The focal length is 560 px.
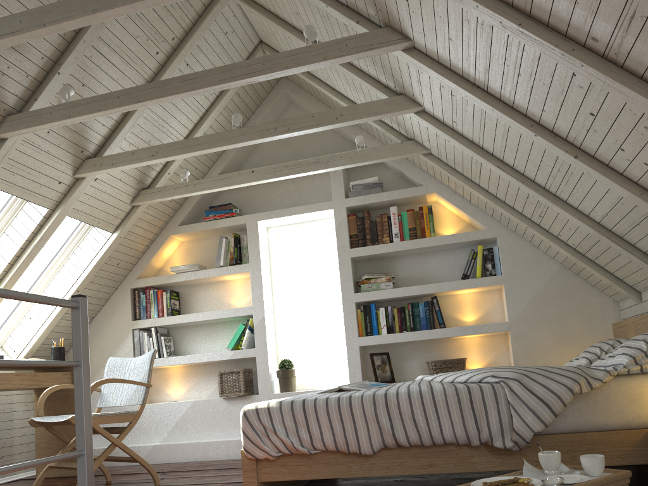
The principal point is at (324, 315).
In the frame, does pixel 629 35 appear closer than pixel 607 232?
Yes

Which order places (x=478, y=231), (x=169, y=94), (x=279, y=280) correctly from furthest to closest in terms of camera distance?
1. (x=279, y=280)
2. (x=478, y=231)
3. (x=169, y=94)

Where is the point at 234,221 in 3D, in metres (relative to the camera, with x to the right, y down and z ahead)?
(-0.70, -0.73, 4.33)

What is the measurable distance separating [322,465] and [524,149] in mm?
1647

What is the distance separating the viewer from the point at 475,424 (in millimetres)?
1972

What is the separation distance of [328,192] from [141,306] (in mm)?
1755

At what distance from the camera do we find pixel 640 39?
1430mm

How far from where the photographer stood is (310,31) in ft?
7.99

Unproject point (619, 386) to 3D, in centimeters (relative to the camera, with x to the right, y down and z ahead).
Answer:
(102, 25, 193)

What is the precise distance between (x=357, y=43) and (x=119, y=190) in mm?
2109

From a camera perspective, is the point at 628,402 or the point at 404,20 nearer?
the point at 628,402

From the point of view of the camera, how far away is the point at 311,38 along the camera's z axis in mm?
2457

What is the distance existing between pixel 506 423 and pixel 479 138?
1.50m

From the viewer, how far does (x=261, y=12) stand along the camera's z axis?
322 cm

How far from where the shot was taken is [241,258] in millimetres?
4360

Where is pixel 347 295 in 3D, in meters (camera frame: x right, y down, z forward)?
(0.17, -0.14, 4.06)

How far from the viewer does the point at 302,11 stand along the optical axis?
2.86m

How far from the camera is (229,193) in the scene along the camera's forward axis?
15.1 feet

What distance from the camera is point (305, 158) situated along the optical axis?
14.6 ft

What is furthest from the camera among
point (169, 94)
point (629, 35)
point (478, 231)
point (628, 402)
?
point (478, 231)

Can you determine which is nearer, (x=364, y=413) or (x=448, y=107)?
(x=364, y=413)

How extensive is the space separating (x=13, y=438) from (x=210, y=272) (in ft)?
6.13

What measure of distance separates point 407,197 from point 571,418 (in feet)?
7.91
